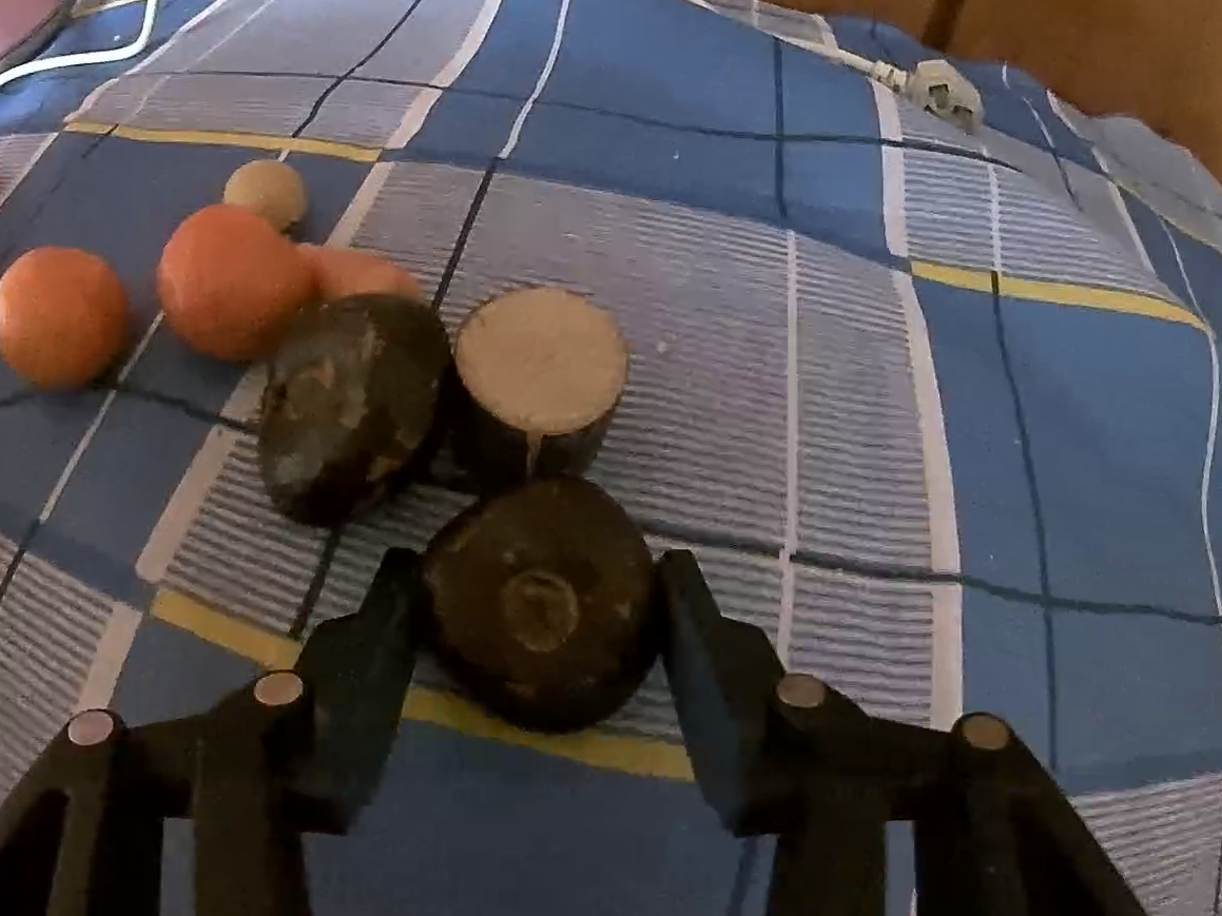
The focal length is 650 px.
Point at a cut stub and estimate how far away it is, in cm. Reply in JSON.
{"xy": [542, 358], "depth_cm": 12.1}
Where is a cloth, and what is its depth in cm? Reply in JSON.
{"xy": [1000, 421], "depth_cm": 14.5}
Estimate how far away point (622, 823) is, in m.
0.093
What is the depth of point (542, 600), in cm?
9.8
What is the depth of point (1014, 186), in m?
0.166
